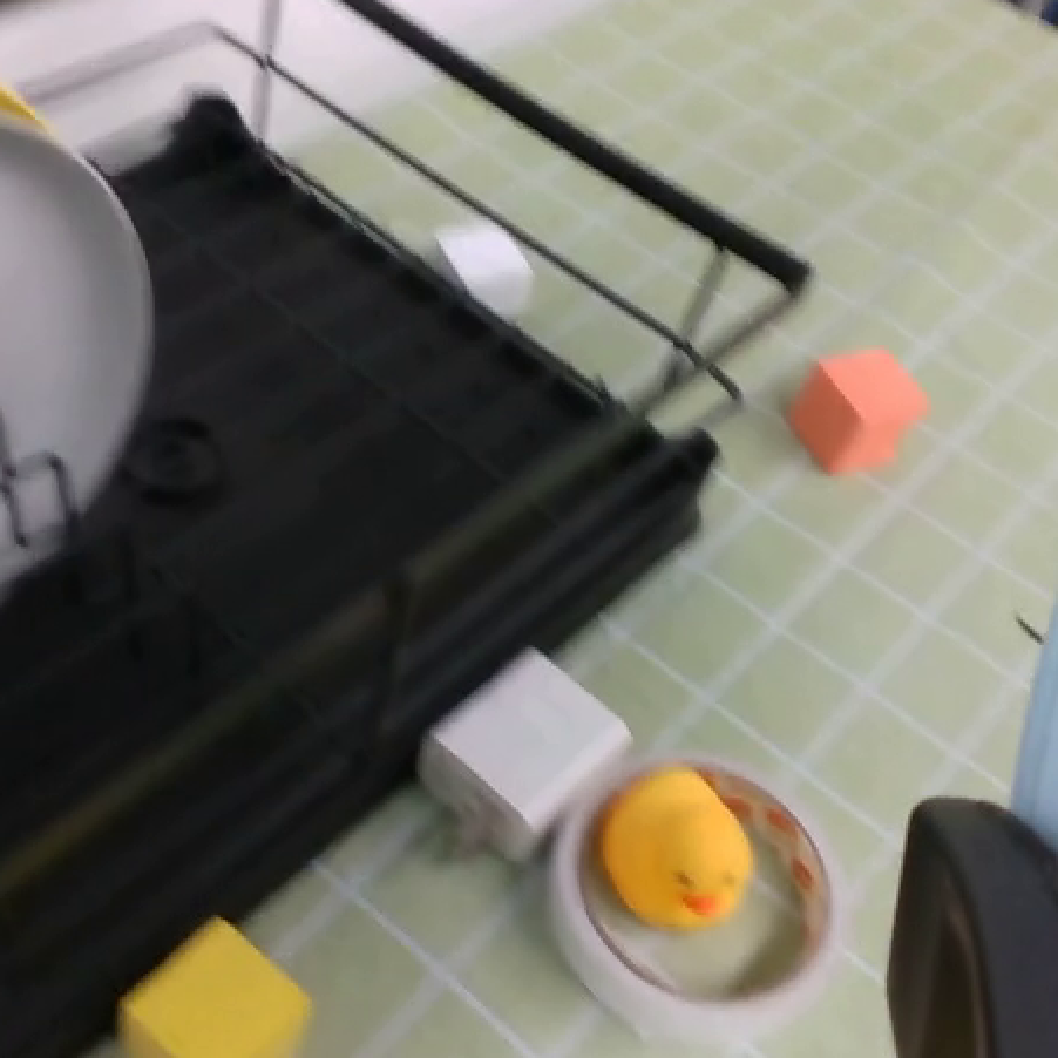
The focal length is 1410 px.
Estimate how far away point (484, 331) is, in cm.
61.9
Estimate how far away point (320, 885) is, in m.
0.448
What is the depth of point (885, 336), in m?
0.682
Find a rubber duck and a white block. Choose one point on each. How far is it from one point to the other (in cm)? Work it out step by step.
Rubber duck: at (681, 848), depth ≈ 44.6 cm
White block: at (519, 744), depth ≈ 46.1 cm
Offset in the image plane ≈ 5.9 cm
Depth offset = 46.1 - 44.6 = 1.5 cm
Straight-line distance = √(offset in the image plane² + depth offset²) = √(5.9² + 1.5²) = 6.1 cm
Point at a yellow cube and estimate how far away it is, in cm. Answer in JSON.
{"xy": [216, 1014], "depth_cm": 38.6}
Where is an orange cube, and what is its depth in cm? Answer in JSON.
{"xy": [857, 407], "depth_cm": 59.6}
